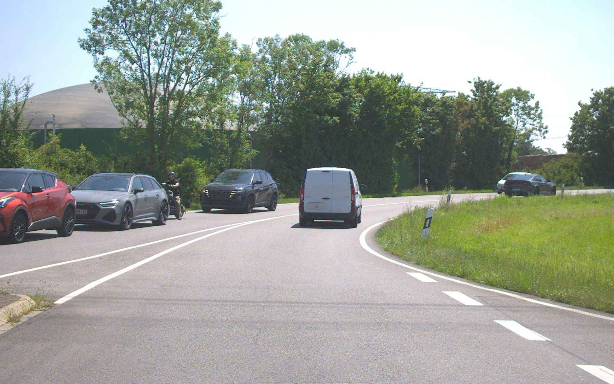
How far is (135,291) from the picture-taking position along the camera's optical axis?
14120 mm

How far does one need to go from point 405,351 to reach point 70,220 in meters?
15.8

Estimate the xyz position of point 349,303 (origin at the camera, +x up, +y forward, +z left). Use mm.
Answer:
(-1432, 13670, -555)

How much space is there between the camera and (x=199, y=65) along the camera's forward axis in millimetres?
47589

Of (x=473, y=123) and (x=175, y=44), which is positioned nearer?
(x=175, y=44)

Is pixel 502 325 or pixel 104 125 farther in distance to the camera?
pixel 104 125

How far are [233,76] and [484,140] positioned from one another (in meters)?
31.5

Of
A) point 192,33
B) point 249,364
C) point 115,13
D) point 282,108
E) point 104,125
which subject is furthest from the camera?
point 104,125

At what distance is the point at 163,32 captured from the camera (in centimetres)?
4653

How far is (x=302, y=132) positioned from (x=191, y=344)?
4875cm

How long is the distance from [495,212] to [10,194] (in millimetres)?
28175

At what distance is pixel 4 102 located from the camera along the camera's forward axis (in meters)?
35.0

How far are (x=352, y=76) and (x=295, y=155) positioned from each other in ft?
20.1

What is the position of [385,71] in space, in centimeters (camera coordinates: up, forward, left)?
(696, 6566, -481)

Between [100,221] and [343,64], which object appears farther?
[343,64]

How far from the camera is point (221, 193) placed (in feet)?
131

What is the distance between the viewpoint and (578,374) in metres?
8.91

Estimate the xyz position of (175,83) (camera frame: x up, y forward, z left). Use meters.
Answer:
(4.45, 46.71, 5.52)

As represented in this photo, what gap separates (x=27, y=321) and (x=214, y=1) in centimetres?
3628

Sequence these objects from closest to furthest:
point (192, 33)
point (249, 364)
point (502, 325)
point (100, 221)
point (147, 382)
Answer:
point (147, 382), point (249, 364), point (502, 325), point (100, 221), point (192, 33)

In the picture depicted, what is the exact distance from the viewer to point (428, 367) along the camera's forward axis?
907cm

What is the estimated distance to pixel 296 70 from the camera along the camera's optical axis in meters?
57.1

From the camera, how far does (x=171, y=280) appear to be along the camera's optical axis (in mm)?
15634
